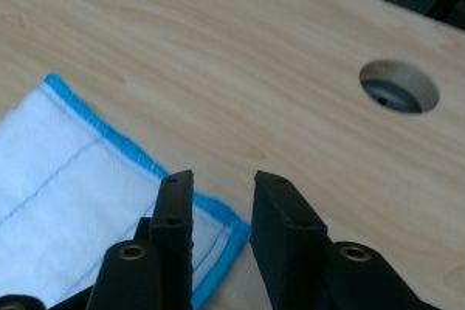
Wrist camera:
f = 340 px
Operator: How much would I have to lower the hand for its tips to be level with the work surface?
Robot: The tips are 4.9 centimetres up.
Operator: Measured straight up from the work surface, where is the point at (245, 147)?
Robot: It's 0.0 centimetres up.
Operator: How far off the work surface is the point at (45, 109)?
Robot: Its height is 2.0 centimetres.
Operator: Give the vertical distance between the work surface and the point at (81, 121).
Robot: It's 1.5 centimetres up.
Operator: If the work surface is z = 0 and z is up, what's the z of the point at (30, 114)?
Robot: It's 2.0 centimetres up.
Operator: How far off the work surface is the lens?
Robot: The camera is at 14.9 centimetres.
